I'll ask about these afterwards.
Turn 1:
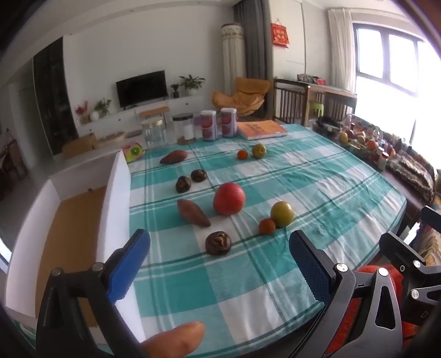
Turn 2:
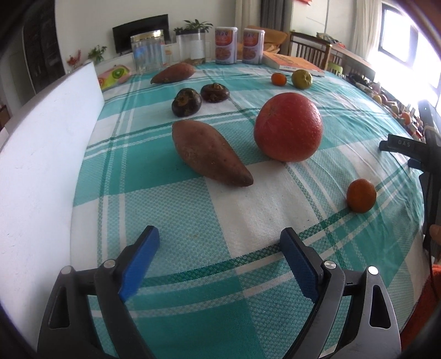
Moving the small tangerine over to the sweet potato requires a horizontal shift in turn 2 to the left.
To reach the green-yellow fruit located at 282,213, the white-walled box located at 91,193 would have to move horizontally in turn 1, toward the right.
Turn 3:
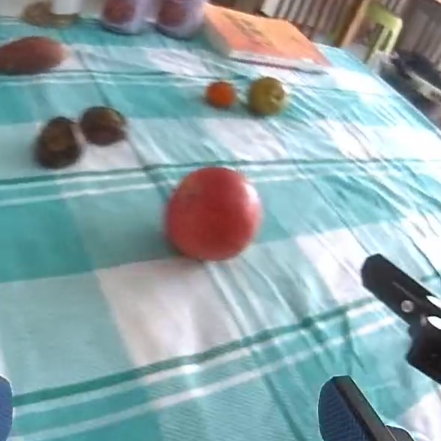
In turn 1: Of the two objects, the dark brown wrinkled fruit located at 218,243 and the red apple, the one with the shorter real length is the dark brown wrinkled fruit.
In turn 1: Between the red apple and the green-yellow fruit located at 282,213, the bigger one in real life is the red apple.
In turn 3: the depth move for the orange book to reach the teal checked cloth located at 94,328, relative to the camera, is closer
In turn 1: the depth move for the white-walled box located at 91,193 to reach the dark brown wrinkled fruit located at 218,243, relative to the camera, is closer
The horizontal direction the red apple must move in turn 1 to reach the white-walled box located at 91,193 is left.
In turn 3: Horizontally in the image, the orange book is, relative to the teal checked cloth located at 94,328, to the right.
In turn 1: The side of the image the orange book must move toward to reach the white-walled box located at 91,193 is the left.
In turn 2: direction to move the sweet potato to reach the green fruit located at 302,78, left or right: right
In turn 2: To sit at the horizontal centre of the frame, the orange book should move left.
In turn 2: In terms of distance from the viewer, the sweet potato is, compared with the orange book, closer.
